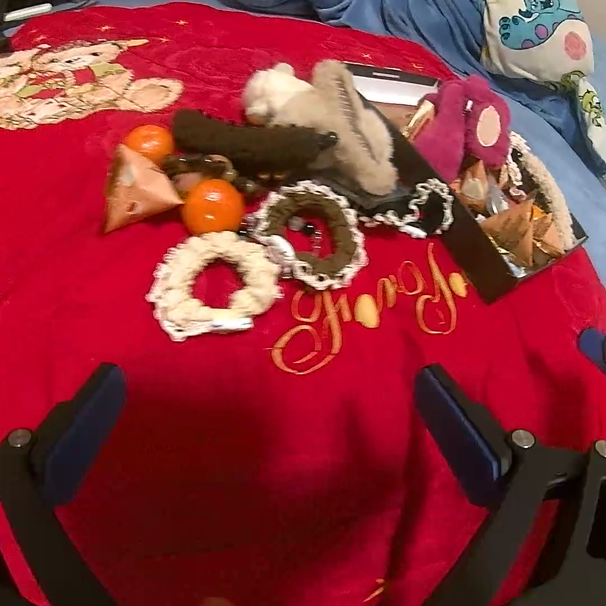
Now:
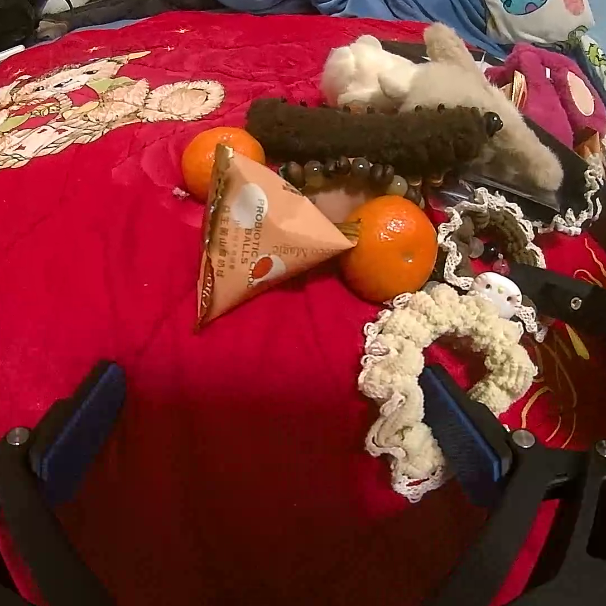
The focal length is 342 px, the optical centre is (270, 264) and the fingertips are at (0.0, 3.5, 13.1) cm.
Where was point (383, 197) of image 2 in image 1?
[214, 179]
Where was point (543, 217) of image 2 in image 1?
[370, 214]
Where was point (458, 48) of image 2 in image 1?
[335, 81]
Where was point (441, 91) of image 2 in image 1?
[299, 114]
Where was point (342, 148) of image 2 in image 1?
[215, 147]
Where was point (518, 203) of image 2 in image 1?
[348, 198]
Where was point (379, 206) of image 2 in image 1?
[207, 184]
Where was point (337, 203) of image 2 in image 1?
[192, 180]
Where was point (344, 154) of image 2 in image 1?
[215, 151]
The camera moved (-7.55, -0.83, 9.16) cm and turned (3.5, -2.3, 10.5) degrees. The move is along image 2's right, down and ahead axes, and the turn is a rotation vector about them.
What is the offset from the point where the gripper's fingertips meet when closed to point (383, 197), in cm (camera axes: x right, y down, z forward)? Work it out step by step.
Same point in image 1: (214, 179)
Lens distortion: small
With the camera's turn undone = (214, 179) rotated by (-3.5, 2.3, -10.5) degrees = (216, 211)
Disparity in x = 216 - 383 = -167 px
Pixels from centre = 216 - 270 = -54 px
Depth = (focal length * move right - pixels from centre * move ahead) / disparity = (342 * (-7.55) - (-54) * 9.16) / (-167) = (-2582.1 - (-494.64)) / (-167) = -2087.46 / (-167) = 12.5 cm
Right of the camera ~ 4.4 cm
Down from the camera ~ -2.6 cm
From the fingertips = (right, down, depth) - fingertips = (4.4, -2.6, 12.5) - (0.0, 3.5, 13.1) = (4.4, -6.1, -0.6) cm
Would closing now pinch that exact spot? no
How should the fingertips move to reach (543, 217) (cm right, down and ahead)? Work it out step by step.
Same point in image 1: (370, 214)
Lens distortion: too large to triangulate
Depth by eye ~ 13.9 cm
Right of the camera ~ 14.6 cm
Down from the camera ~ -2.5 cm
From the fingertips = (right, down, depth) - fingertips = (14.6, -2.5, 13.9) - (0.0, 3.5, 13.1) = (14.6, -6.0, 0.8) cm
Would closing now pinch that exact spot? no
